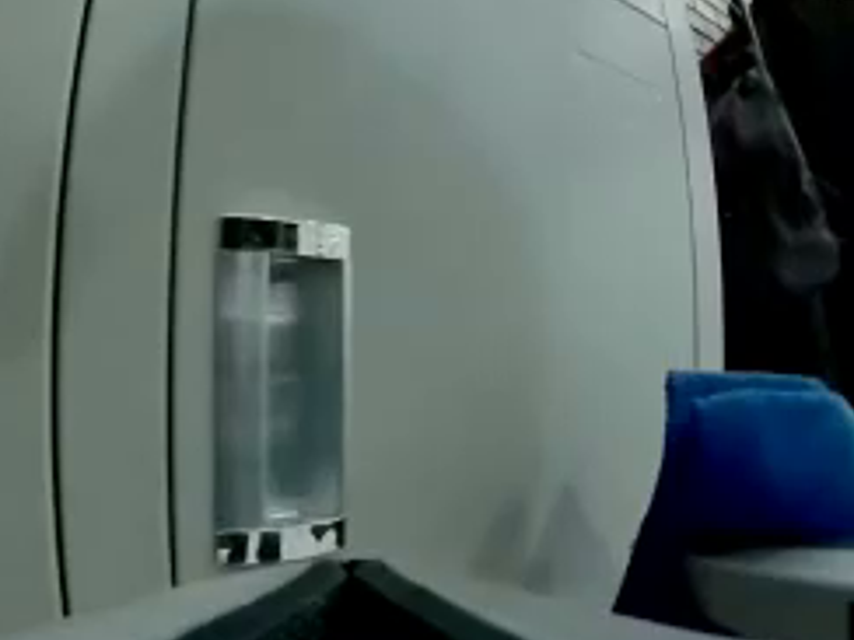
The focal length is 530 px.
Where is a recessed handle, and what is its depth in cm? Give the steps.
Location: (278, 386)
Edge pixels: (215, 389), (344, 389)
Size in the image = 344 - 215 = 129 px
Physical size ~ 4.1 cm
Depth = focal length * physical size / size in the image = 530 * 4.1 / 129 = 16.8 cm
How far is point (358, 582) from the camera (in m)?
0.10
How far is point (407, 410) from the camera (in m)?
0.18
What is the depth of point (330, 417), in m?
0.17
